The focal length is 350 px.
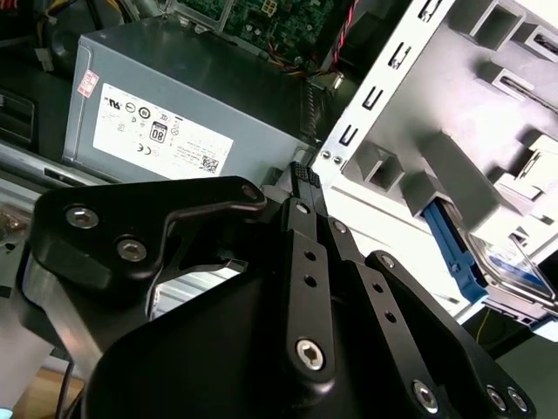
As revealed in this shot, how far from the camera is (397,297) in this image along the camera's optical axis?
0.108 m

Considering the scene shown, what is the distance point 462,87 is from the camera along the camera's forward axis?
32.2 centimetres

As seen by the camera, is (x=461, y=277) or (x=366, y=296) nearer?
(x=366, y=296)

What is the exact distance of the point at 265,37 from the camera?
11.55 inches

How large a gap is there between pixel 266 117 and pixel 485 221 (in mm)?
167

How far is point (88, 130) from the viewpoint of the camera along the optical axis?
0.203 metres

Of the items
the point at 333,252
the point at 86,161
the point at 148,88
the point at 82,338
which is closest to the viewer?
the point at 82,338

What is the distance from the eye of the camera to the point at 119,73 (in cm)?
18.4

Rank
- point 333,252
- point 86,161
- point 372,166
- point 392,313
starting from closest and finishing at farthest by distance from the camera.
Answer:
point 392,313
point 333,252
point 86,161
point 372,166

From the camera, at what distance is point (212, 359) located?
6.3 cm

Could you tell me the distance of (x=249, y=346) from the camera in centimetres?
6.9

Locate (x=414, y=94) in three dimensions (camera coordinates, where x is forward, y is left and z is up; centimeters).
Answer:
(32.9, -13.1, 10.9)

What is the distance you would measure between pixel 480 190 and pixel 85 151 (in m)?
0.275

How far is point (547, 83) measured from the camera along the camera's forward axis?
31.3cm

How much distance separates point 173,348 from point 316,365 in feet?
0.084

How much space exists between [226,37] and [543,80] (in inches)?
11.36

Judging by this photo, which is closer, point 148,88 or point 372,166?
point 148,88

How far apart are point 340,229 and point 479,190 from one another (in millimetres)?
184

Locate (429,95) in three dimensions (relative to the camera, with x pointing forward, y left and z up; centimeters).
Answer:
(32.9, -14.5, 10.8)

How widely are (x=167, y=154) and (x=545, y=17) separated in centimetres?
33.0

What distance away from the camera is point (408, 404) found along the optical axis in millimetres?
62

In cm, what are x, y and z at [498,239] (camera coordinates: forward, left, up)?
(24.6, -15.9, -2.3)
